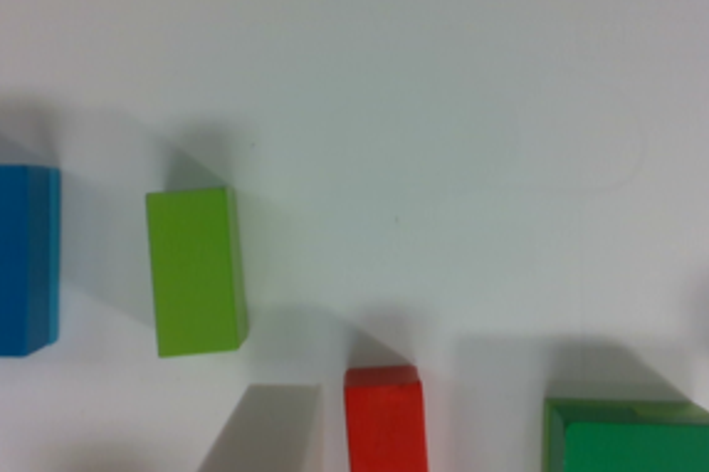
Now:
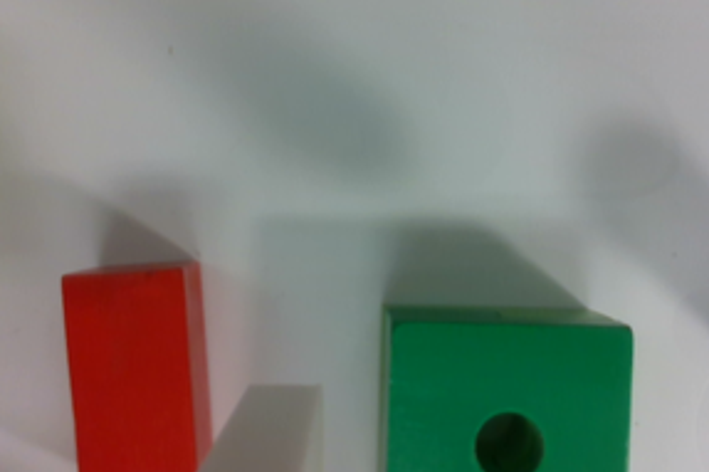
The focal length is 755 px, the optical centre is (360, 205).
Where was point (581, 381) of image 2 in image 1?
[693, 462]
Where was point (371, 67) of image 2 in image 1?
[537, 229]
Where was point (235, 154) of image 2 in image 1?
[440, 290]
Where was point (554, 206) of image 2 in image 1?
[668, 328]
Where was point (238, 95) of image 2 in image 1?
[442, 249]
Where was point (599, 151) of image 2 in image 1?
[701, 289]
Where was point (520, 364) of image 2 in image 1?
[652, 450]
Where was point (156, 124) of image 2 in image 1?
[386, 270]
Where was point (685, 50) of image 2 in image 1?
out of view
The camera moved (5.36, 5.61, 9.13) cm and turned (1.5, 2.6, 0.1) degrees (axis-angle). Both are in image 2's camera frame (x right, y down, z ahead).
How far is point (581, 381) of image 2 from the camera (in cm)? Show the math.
In image 1: (693, 462)
Lens distortion: small
Without the rotation = (693, 462) rotated by (-1.5, -2.6, -0.1) degrees = (656, 479)
Disparity in y = 479 - 381 = 98 px
Pixels from centre = 479 - 205 = 274 px
Depth = (focal length * move down - pixels from centre * move ahead) / disparity = (755 * 5.61 - 274 * 9.13) / 98 = (4235.55 - 2501.62) / 98 = 1733.93 / 98 = 17.7 cm
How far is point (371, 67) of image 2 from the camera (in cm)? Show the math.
In image 1: (537, 229)
Lens distortion: small
Without the rotation = (537, 229) rotated by (-1.5, -2.6, -0.1) degrees = (501, 248)
Disparity in y = 248 - 67 = 181 px
Pixels from centre = 248 - 205 = 43 px
Depth = (focal length * move down - pixels from centre * move ahead) / disparity = (755 * 5.61 - 43 * 9.13) / 181 = (4235.55 - 392.59) / 181 = 3842.96 / 181 = 21.2 cm
